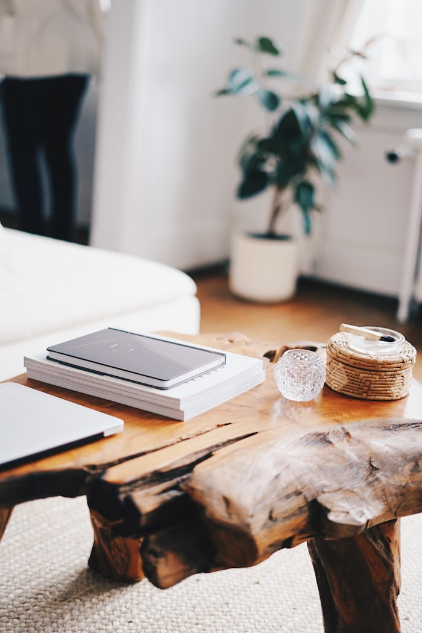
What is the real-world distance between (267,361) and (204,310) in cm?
171

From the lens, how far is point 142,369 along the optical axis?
887mm

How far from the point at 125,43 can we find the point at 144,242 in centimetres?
81

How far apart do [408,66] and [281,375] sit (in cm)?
258

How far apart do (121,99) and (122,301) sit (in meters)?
1.53

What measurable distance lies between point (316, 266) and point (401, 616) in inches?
93.7

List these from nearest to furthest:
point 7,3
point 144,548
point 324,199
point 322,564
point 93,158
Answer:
point 144,548 < point 322,564 < point 7,3 < point 324,199 < point 93,158

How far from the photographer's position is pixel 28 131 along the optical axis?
2.91m

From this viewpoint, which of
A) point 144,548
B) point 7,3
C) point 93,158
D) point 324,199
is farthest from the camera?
point 93,158

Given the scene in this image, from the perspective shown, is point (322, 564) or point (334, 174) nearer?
point (322, 564)

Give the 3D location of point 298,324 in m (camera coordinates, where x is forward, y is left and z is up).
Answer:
(2.71, -0.35, -0.03)

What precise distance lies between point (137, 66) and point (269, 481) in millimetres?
2280

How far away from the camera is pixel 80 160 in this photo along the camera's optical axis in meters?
3.89

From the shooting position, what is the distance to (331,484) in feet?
2.51

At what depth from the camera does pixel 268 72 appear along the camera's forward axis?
2689 millimetres

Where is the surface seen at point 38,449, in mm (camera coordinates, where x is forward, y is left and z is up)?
(726, 183, -141)

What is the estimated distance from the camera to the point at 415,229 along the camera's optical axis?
2.69 metres

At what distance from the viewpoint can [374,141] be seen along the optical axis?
3023mm

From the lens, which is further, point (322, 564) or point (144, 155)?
point (144, 155)

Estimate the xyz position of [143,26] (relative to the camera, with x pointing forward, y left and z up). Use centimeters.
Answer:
(263, 26, 112)

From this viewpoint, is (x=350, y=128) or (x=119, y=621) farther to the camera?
(x=350, y=128)

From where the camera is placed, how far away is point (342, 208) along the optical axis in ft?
10.4

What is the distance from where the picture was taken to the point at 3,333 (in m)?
1.23
